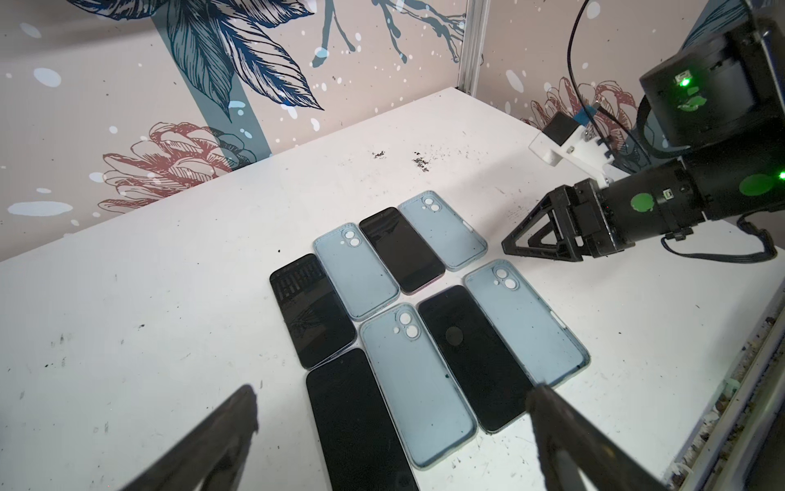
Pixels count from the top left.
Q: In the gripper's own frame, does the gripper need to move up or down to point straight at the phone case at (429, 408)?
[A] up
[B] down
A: B
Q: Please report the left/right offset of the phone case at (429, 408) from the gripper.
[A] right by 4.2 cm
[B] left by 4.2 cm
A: A
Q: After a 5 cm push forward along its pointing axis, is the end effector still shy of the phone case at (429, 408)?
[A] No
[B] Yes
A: B
